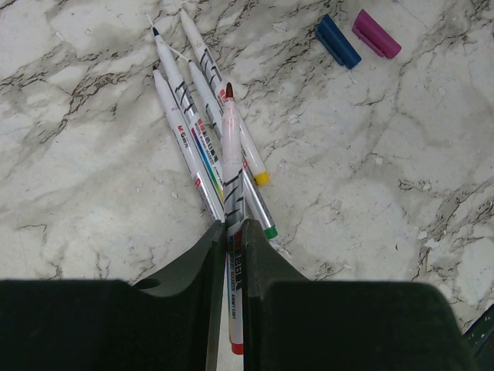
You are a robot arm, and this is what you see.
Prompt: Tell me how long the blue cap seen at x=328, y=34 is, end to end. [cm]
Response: I'd guess 3.9 cm.

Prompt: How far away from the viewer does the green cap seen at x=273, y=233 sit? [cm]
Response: Maybe 20.2 cm.

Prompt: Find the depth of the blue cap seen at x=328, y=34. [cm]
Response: It's 21.6 cm away.

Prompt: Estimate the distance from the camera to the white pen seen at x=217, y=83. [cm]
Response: It's 19.8 cm away.

